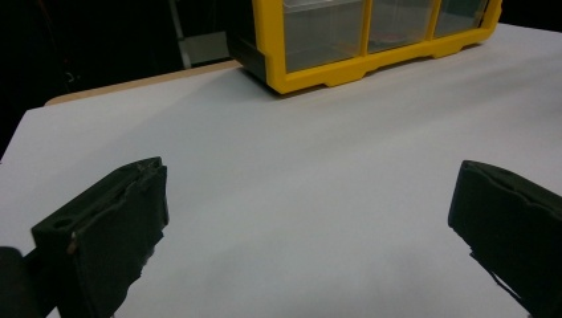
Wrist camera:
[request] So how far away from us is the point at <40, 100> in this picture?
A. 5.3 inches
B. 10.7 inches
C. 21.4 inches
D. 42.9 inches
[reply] D
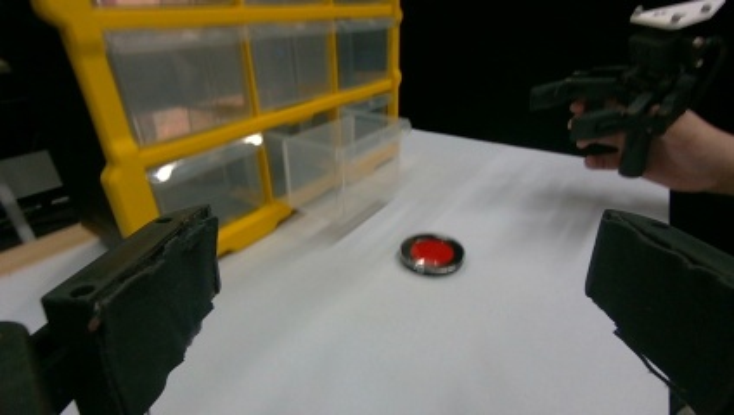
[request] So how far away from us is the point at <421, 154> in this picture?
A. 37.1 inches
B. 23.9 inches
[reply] B
